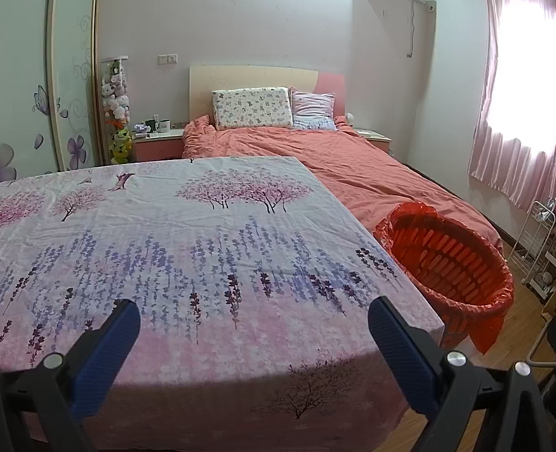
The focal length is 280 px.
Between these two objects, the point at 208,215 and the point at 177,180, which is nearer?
the point at 208,215

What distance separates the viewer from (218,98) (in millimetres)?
2042

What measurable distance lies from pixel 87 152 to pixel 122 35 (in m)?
1.075

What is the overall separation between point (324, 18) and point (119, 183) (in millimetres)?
2567

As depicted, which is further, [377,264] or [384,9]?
[384,9]

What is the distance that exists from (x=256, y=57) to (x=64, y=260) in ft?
7.887

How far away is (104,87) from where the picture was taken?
1715 mm

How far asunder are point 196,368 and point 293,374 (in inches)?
3.24

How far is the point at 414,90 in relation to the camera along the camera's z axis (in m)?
2.678

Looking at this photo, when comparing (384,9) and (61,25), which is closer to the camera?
(61,25)

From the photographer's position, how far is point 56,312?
0.707ft

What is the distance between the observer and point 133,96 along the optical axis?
6.521 feet

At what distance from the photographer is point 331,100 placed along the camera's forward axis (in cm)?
238.2

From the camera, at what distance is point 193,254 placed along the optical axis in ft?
1.104

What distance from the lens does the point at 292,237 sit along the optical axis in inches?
15.36

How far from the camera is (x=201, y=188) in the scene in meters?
0.508

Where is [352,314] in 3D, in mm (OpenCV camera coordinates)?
(79, 92, 273)

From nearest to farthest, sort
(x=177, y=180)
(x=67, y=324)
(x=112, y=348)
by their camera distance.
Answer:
(x=112, y=348) → (x=67, y=324) → (x=177, y=180)

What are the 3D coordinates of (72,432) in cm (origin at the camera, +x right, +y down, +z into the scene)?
(-4.6, 4.9, 3.7)

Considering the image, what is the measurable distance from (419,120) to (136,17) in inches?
123.60

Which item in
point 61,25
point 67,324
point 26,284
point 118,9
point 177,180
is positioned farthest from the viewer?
point 118,9

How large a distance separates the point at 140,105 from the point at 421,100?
2.997 metres

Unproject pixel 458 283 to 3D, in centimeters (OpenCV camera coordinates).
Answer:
(38.4, 11.9, 48.8)
